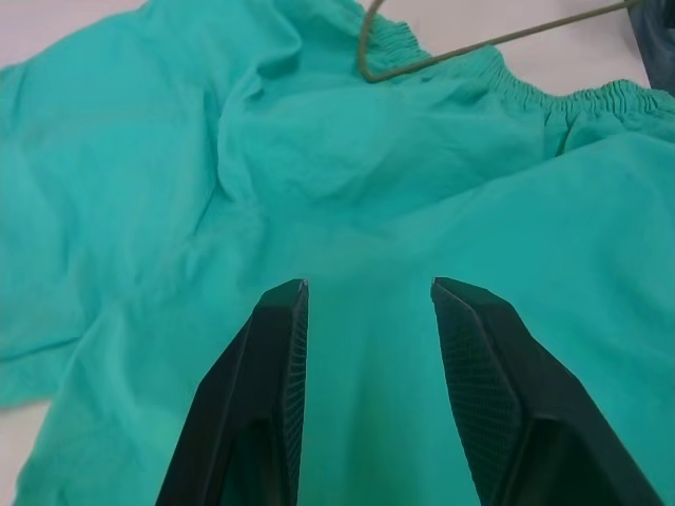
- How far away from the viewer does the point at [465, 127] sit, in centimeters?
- Roughly 20.2 centimeters.
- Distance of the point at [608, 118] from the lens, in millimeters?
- It's roughly 217 millimeters from the lens.
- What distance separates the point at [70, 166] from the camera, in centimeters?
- Somewhere near 20.9 centimeters.
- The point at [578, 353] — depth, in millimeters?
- The point at [578, 353] sits about 159 millimeters away.
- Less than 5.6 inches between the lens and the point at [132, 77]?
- No.
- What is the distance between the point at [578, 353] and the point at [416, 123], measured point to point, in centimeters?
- Around 12.6 centimeters.
